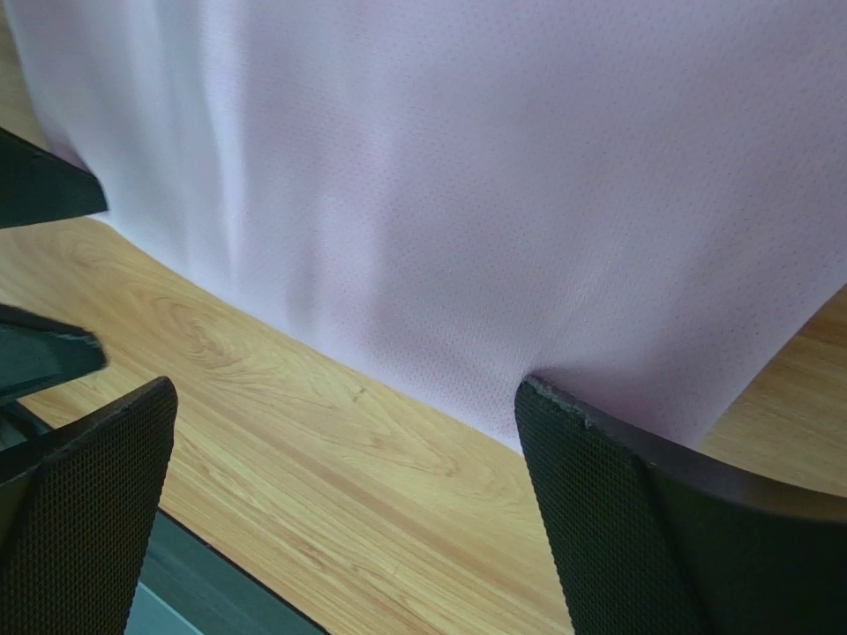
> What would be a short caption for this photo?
Robot gripper at a cloth's edge
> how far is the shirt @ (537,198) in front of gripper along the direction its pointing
Approximately 0.6 inches.
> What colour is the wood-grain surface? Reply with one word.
Tan
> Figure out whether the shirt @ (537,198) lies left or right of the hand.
Right.
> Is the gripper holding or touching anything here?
One of its dark fingers appears to be pressing against the edge of a pale pink fabric, but nothing is gripped between the fingers.
